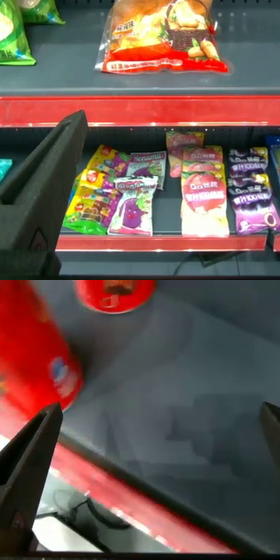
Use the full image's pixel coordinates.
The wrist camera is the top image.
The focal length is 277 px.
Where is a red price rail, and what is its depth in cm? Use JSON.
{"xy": [124, 111], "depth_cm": 35.0}
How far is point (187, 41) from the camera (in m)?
0.373
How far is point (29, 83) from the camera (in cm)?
36.6
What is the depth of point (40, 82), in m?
0.367
